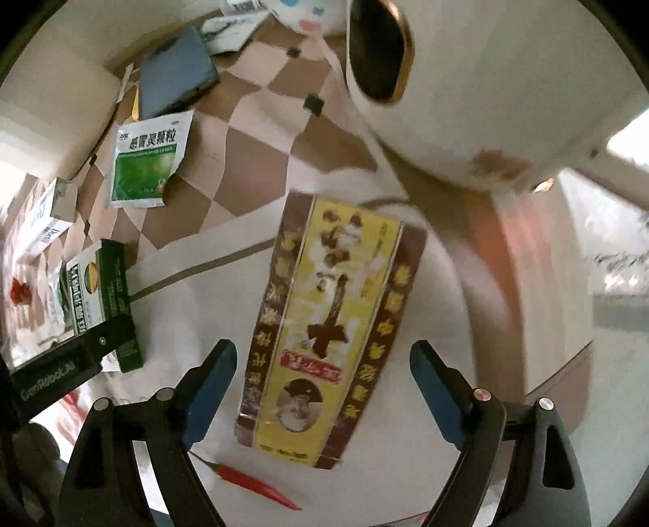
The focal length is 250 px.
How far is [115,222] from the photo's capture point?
0.14m

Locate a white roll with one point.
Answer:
(381, 53)

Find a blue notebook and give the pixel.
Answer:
(175, 73)

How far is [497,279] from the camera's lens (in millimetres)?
125

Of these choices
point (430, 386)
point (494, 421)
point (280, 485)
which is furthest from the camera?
point (280, 485)

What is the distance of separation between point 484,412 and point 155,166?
21.4cm

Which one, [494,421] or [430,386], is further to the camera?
[430,386]

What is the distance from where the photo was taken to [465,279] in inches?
4.95

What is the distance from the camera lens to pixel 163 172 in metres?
0.13

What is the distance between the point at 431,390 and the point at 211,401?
0.08 m

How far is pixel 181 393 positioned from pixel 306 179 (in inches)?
4.64

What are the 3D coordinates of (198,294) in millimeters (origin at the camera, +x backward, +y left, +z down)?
(-138, 75, 13)

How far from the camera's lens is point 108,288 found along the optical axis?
0.405 ft

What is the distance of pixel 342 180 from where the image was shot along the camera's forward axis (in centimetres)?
12.9

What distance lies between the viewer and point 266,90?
131mm

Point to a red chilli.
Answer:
[256,485]

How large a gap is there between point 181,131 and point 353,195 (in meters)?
0.12

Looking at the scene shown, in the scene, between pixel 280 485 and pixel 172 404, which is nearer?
pixel 172 404

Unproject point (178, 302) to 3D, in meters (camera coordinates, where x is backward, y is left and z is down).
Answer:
(-0.140, 0.092, 0.018)

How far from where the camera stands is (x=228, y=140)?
13.4cm
